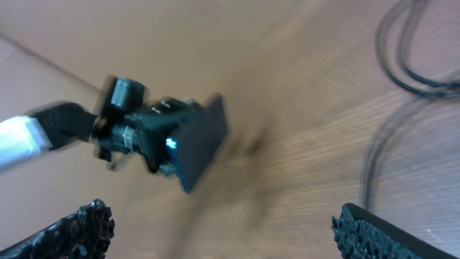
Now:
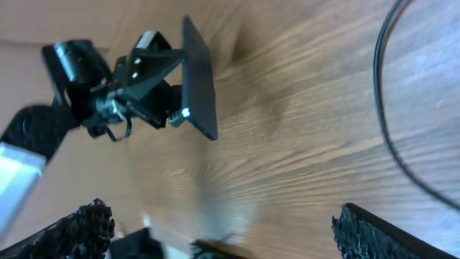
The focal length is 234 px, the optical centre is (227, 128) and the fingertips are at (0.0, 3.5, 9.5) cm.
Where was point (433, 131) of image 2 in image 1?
out of view
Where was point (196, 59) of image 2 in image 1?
[209, 122]
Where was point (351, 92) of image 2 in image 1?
[338, 200]
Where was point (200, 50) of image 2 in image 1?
[218, 121]
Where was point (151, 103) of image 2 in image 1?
[157, 143]
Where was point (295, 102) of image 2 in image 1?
[284, 200]
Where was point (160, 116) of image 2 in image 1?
[156, 159]
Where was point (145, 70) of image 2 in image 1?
[167, 112]
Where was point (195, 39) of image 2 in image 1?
[218, 111]
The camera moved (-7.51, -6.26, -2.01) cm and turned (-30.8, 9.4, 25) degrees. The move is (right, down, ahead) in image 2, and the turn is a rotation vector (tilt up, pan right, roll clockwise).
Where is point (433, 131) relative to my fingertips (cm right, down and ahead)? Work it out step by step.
In image 1: out of view, so can't triangulate
Depth by eye ≈ 21.6 cm
Right of the camera ≈ 19.3 cm
Down from the camera ≈ 0.3 cm
Offset = (right, down, depth) - fingertips = (19.3, 0.3, 21.6) - (0.0, 3.5, 9.5) = (19.3, -3.2, 12.1) cm
If I closed now, would that point be between the fingertips? no
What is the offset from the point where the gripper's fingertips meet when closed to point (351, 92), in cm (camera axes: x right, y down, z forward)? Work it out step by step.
In image 1: (338, 200)
Lens distortion: small
With the camera's turn undone = (338, 200) rotated by (30.8, -9.4, -25) degrees = (289, 30)
Shift in x = 289 - 351 = -62 px
Pixels from centre = 289 - 227 = 62 px
Depth = (focal length × move right - pixels from centre × move ahead) / shift = (234 × (-7.51) - 62 × (-2.01)) / (-62) = (-1757.34 - (-124.62)) / (-62) = -1632.72 / (-62) = 26.3 cm
Right of the camera = (x - centre x) × depth / focal length = (351 - 227) × 26.3 / 234 = 13.9 cm
Down from the camera = (y - centre y) × depth / focal length = (92 - 128) × 26.3 / 234 = -4.0 cm
Offset = (right, down, depth) - fingertips = (13.9, -4.0, 26.3) - (0.0, 3.5, 9.5) = (13.9, -7.5, 16.8) cm
If I closed now, would that point be between the fingertips? no
